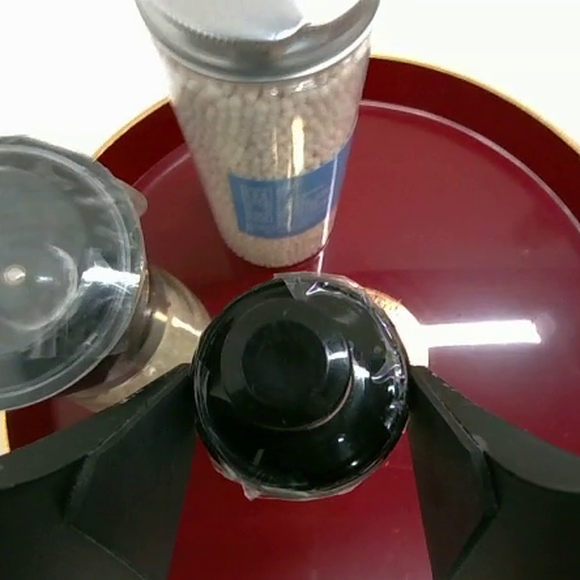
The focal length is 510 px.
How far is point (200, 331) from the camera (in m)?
0.21
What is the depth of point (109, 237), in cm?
11.2
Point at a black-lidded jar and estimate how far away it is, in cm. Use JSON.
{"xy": [299, 366], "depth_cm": 11.6}
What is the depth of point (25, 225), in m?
0.11
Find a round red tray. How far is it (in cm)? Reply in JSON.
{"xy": [477, 218], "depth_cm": 26.2}
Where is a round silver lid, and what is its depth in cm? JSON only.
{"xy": [230, 39], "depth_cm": 10.4}
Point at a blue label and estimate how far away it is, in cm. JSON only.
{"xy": [277, 208], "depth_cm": 18.0}
